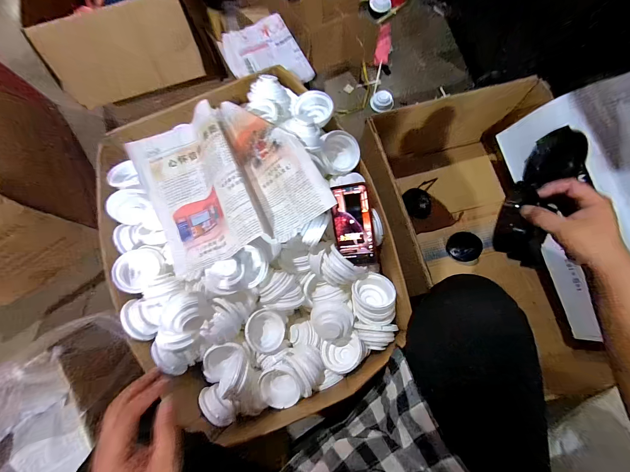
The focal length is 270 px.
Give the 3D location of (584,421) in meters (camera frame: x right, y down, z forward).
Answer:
(0.457, 0.316, 0.453)

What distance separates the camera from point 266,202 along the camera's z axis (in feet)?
1.623

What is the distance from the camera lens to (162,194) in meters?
0.492

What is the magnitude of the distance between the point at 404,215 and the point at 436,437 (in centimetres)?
39.9

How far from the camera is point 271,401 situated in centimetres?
50.8

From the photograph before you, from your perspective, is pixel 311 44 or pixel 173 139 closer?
pixel 173 139

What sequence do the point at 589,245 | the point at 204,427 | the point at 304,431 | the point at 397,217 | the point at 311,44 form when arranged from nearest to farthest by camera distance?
the point at 589,245, the point at 204,427, the point at 397,217, the point at 304,431, the point at 311,44

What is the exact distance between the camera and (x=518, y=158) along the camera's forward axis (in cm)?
78.6

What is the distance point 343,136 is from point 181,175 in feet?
1.061

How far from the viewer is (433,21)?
106.6 cm

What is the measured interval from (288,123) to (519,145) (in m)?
0.707

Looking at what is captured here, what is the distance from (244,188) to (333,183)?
18.3 centimetres

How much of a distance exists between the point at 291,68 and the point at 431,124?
18.60 inches

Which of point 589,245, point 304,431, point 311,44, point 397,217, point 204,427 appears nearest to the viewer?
point 589,245

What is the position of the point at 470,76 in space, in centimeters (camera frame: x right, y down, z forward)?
(58.8, -60.3, 101.0)

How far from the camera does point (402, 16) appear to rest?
1.120 meters

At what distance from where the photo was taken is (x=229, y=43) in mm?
830

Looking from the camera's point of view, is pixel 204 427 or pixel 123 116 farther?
pixel 123 116

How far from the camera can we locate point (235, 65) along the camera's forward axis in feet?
2.683

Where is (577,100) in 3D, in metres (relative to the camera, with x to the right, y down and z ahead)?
(0.627, -0.324, 0.637)

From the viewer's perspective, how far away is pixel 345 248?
53.5 cm

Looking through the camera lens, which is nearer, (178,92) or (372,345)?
(372,345)

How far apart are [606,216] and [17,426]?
3.643 ft
